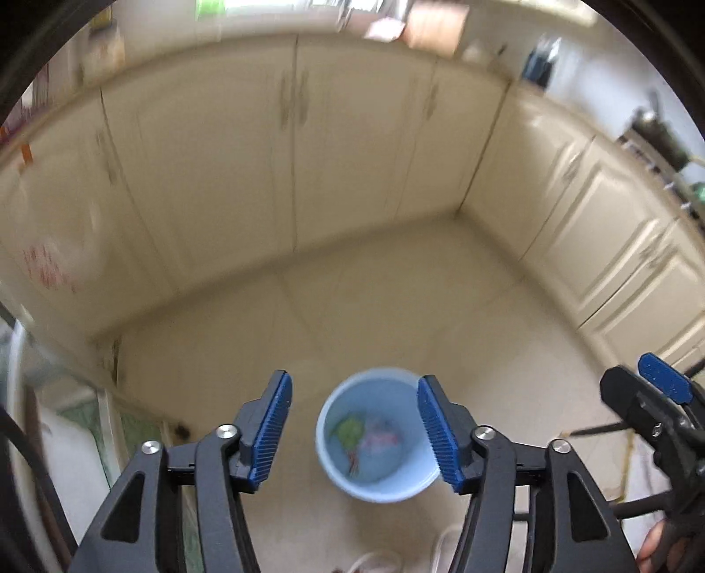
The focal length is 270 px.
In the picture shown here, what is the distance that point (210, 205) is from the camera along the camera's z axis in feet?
2.01

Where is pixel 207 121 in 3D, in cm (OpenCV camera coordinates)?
(-31.9, -40.6, 43.5)

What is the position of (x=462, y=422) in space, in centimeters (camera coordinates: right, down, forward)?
(4.1, 4.3, 9.2)

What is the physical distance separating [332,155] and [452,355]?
69.1cm

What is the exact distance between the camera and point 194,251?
693 mm

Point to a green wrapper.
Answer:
[350, 427]

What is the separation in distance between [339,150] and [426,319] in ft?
1.92

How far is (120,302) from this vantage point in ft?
2.10

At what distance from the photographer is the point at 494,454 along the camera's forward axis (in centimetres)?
7.1

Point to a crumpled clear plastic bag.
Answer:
[384,436]

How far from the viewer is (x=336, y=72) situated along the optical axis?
0.48 m

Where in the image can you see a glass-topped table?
(101,422)

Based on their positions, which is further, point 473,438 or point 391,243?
point 391,243

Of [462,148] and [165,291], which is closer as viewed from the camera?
[165,291]

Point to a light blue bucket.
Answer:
(380, 493)

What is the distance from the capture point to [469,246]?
110.3 centimetres

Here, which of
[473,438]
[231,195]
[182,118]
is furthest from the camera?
[231,195]

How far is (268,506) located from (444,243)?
1.11 meters

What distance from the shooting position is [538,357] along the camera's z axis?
0.81 meters

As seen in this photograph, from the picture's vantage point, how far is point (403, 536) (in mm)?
494

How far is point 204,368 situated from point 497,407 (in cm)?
87.0
